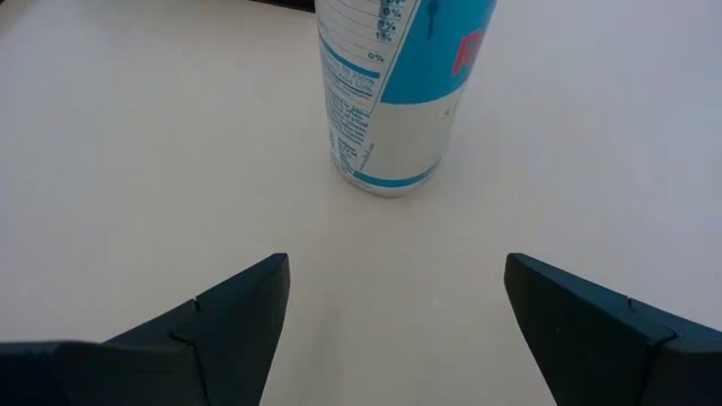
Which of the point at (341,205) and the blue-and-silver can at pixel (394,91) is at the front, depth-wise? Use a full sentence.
Checking the point at (341,205) against the blue-and-silver can at pixel (394,91), the one with less depth is the blue-and-silver can at pixel (394,91).
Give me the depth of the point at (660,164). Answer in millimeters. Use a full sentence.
From the lens, the point at (660,164) is about 183 mm away.
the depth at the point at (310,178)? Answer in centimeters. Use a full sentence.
The point at (310,178) appears at a camera distance of 17.5 cm.
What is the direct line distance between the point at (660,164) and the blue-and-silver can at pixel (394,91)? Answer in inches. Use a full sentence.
Taking depth into account, the point at (660,164) and the blue-and-silver can at pixel (394,91) are 6.2 in apart.
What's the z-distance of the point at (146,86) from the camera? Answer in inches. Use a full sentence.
The distance between the lens and the point at (146,86) is 7.9 in.
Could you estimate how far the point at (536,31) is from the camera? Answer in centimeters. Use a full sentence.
The point at (536,31) appears at a camera distance of 22.4 cm.
